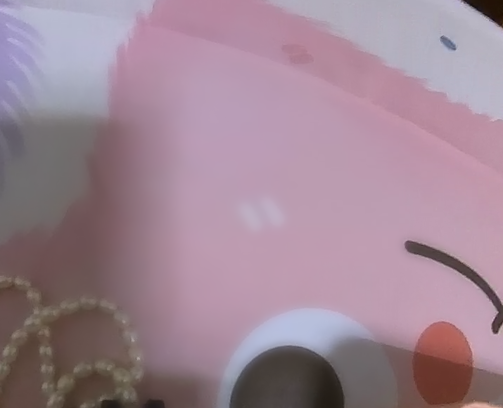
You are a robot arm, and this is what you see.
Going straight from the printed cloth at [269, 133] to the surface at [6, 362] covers thirteen centimetres.
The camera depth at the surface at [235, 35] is twenty centimetres.
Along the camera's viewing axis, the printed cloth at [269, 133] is eighteen centimetres out.
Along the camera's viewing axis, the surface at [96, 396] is twelve centimetres out.
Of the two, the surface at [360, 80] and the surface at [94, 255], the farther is the surface at [360, 80].
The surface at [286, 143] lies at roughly eighteen centimetres from the camera.
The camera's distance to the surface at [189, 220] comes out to fifteen centimetres.
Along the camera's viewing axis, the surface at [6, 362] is eleven centimetres out.
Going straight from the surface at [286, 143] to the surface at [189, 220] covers five centimetres.
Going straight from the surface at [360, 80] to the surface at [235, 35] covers six centimetres.
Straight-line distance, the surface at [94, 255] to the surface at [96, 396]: five centimetres.
